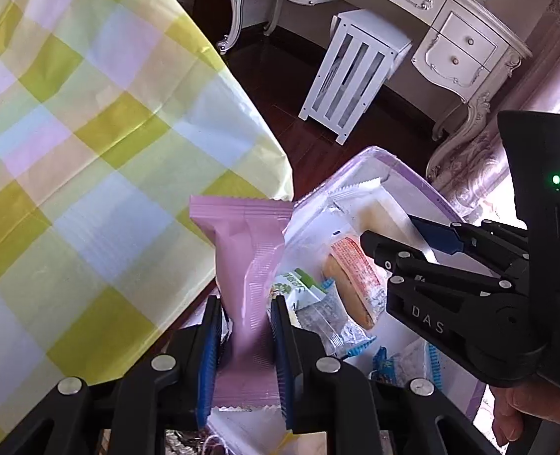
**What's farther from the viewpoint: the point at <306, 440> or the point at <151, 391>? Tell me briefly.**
The more distant is the point at <306, 440>.

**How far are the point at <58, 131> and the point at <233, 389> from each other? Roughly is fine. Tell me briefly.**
Roughly 22 cm in a straight line.

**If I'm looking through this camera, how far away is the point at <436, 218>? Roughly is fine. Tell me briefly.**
It's roughly 33 cm from the lens.

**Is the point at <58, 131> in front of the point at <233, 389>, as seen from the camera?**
Nope.

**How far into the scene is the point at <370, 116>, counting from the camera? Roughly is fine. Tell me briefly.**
143 cm, roughly.

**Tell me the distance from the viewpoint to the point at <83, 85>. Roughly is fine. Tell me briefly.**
Depth: 20 cm.

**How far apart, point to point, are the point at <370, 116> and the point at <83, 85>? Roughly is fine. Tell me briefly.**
~145 cm

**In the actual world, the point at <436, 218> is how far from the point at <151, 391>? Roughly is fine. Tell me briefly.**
Close to 35 cm.

